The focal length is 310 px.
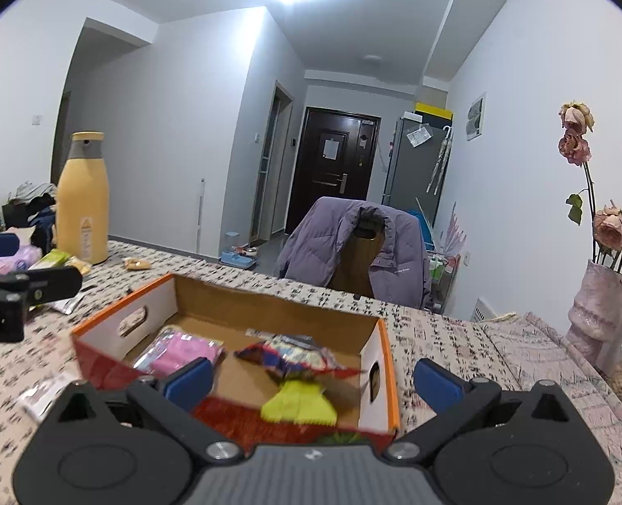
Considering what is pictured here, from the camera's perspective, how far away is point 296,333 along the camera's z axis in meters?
0.44

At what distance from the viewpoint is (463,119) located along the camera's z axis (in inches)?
91.46

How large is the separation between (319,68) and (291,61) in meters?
0.72

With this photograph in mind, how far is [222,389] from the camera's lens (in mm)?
318

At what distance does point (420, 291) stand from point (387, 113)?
3.96 meters

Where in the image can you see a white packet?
(44, 393)

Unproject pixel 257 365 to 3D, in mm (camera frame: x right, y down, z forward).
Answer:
(-69, 145, 374)

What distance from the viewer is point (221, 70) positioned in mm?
2514

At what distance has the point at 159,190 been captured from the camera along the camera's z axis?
2844mm

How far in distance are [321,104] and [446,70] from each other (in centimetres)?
215.9

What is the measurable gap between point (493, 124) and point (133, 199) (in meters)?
3.33

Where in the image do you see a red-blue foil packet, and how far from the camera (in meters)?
(296,355), 0.328 meters

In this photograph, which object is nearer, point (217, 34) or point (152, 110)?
point (217, 34)

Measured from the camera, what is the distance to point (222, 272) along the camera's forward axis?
692 millimetres

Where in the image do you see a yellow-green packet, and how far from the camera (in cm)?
[298, 405], 21.6 cm

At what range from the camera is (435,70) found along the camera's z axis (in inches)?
114.19

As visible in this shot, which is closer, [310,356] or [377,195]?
[310,356]

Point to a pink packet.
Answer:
(181, 353)

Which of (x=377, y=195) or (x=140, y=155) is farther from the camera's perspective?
(x=377, y=195)

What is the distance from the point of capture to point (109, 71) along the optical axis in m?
2.66

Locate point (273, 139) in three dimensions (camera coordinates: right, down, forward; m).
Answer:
(-0.485, -1.491, 3.844)
